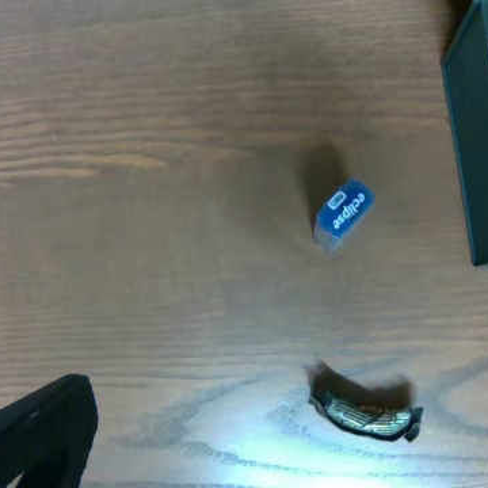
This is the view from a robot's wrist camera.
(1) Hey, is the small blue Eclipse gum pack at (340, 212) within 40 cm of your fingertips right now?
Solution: yes
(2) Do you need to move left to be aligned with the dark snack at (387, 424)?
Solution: no
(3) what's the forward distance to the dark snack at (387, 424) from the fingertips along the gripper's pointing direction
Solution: 14.9 cm
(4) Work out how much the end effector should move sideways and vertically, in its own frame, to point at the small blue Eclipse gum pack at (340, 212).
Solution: right 3.2 cm and down 3.4 cm
